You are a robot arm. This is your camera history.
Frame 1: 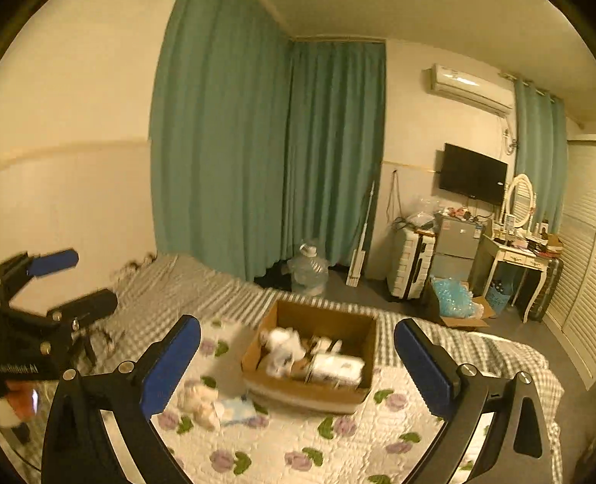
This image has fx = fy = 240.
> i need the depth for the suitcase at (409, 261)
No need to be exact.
174 cm.
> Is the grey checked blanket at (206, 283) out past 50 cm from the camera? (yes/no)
Yes.
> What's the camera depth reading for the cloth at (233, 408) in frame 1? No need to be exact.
34 cm.
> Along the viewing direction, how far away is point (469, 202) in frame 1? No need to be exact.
178 cm.
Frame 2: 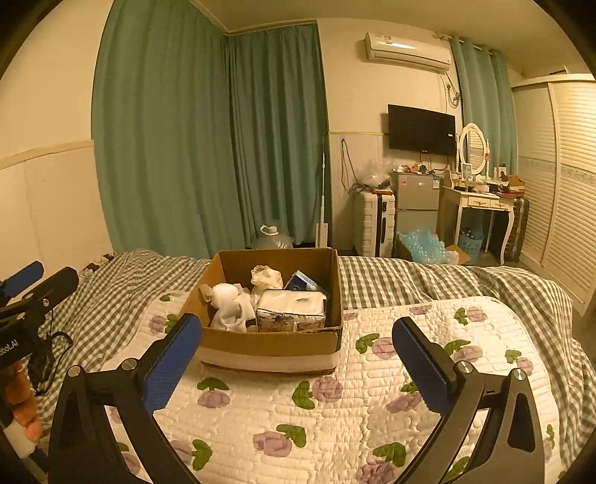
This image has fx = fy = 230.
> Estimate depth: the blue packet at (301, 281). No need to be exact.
39 cm.
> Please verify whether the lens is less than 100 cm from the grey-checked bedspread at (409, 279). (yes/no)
Yes.
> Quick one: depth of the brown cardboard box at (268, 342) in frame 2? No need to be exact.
26 cm.
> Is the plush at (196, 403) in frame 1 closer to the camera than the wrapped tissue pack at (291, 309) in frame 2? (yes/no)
No.
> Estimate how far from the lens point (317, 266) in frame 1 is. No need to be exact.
176 cm.
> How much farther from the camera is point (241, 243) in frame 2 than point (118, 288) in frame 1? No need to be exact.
167 cm.
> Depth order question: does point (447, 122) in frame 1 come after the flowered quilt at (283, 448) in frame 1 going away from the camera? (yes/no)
Yes.
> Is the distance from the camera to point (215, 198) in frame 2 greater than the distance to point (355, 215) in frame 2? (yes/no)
No.
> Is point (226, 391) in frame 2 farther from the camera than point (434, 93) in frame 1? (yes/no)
No.
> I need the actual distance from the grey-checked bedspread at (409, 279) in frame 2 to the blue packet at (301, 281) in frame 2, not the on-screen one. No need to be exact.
27 cm.
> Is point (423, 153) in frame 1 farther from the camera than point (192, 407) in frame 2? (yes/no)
Yes.
